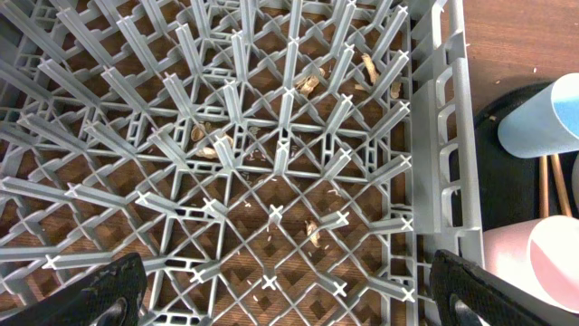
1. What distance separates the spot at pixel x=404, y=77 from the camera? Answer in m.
0.368 metres.
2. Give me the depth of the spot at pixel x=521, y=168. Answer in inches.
14.0 inches.
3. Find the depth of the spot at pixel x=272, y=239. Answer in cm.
31.2 centimetres.
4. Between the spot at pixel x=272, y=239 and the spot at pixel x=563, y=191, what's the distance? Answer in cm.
34.5 centimetres.
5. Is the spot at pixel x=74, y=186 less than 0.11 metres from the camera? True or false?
False.
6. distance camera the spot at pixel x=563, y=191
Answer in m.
0.343 metres.
